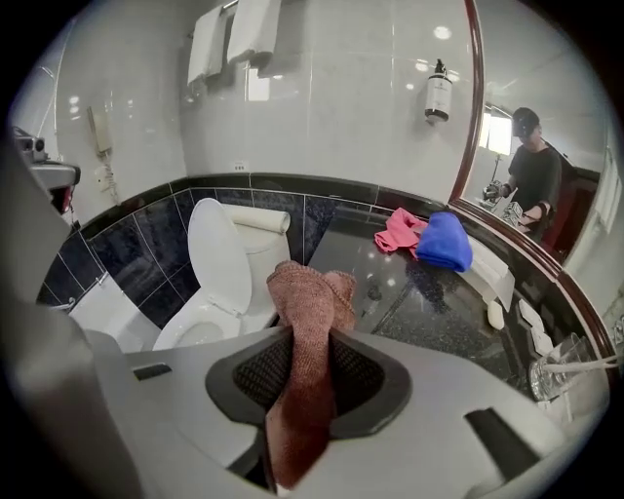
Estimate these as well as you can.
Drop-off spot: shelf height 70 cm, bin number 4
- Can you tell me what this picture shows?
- A gripper holds a cloth in a bathroom with a toilet, a dark counter and a mirror reflecting a person.
- What's the camera's distance to the red-brown cloth at column 302, row 322 in inches?
- Around 3.7 in.
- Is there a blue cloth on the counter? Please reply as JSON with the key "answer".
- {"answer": "yes"}
- Compute the norm of the vector from the red-brown cloth at column 302, row 322 to the toilet lid at column 219, row 252. Measure in inches.
- Around 19.7 in.
- What's the distance from my viewpoint to pixel column 211, row 133 in inches?
- Around 17.2 in.
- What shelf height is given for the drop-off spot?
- 70 cm
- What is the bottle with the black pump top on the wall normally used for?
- It is normally used for dispensing liquid soap or a similar product.
- Pixel column 265, row 125 vs pixel column 326, row 348: is the first one nearer the camera? Yes or no?
- No.
